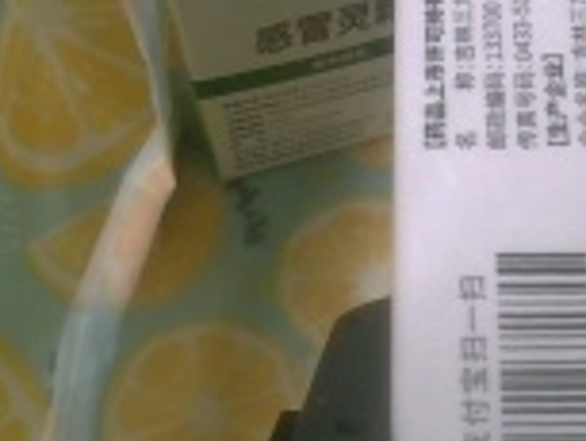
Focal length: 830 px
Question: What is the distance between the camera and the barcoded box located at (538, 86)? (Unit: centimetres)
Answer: 7.3 cm

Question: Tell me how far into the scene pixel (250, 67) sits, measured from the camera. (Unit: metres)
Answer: 0.203 m

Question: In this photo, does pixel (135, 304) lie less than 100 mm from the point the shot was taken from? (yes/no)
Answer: no

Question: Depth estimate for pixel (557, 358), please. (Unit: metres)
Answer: 0.062 m

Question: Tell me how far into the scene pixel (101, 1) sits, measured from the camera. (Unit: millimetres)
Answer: 262 mm

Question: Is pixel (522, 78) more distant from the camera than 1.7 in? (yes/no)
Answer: yes

